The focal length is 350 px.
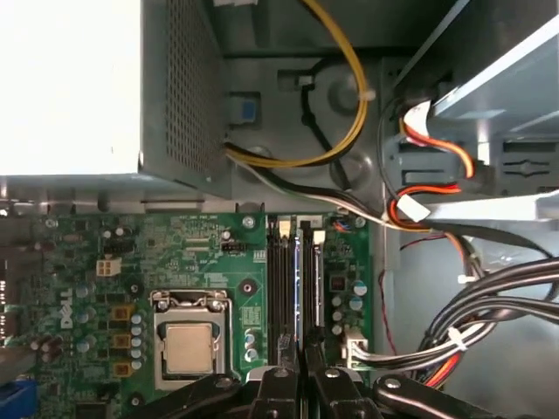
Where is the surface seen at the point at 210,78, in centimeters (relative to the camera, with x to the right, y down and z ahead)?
(-3.4, -6.9, 17.6)

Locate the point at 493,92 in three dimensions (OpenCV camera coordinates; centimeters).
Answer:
(8.7, -4.9, 13.9)

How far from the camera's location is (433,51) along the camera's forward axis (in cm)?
17.1

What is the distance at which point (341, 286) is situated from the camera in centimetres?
21.9

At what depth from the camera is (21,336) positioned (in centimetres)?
22.8

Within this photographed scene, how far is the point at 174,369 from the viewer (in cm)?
22.2

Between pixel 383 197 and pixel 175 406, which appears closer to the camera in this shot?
pixel 175 406

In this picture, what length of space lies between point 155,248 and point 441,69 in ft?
0.638

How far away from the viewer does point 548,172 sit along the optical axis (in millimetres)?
231

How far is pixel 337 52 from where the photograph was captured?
0.763 ft

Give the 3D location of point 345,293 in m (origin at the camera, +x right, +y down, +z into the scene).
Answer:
(0.043, 0.051, 0.223)

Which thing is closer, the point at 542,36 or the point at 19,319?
the point at 542,36

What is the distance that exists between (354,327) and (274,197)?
99 millimetres

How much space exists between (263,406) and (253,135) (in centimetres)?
18.6

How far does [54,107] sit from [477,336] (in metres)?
0.195

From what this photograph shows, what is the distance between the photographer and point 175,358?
222 millimetres

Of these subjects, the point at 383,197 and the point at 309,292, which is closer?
the point at 309,292

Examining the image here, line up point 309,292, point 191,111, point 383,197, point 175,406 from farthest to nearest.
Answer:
point 383,197 > point 309,292 > point 191,111 > point 175,406

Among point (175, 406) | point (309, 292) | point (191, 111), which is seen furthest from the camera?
point (309, 292)

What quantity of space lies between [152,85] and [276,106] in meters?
0.153

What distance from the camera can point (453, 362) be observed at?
17.4cm

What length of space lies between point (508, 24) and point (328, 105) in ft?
0.435

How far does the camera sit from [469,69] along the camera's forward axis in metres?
0.139
